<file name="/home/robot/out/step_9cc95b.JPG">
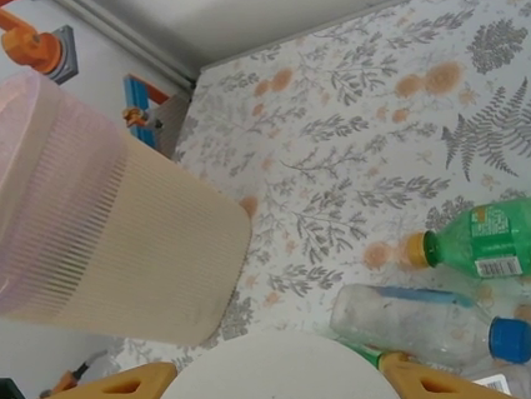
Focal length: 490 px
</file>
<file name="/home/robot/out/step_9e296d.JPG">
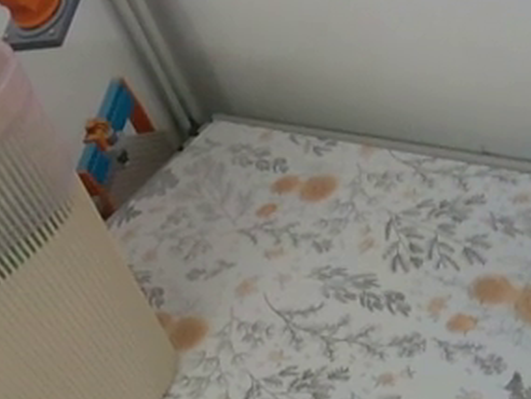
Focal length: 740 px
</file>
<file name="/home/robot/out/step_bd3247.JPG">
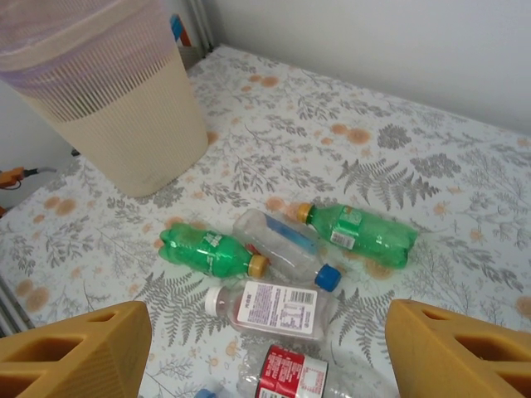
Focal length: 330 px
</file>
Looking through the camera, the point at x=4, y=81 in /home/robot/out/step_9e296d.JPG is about 0.45 m away.
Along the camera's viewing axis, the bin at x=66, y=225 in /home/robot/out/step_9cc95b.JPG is 0.45 m out.
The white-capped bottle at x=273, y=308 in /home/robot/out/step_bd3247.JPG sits 0.40 m from the camera.
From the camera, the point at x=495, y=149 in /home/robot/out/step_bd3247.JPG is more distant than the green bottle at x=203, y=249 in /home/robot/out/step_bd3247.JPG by 0.08 m.
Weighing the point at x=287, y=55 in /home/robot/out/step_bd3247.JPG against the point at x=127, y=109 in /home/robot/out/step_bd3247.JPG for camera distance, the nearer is the point at x=127, y=109 in /home/robot/out/step_bd3247.JPG.
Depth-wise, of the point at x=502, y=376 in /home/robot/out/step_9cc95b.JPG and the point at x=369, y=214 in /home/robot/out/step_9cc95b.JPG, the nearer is the point at x=502, y=376 in /home/robot/out/step_9cc95b.JPG.
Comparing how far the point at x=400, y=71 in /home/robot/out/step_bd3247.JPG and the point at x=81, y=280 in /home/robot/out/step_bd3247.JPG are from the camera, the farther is the point at x=400, y=71 in /home/robot/out/step_bd3247.JPG.
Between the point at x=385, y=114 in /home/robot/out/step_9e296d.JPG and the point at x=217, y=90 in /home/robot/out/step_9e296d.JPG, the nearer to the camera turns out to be the point at x=385, y=114 in /home/robot/out/step_9e296d.JPG.
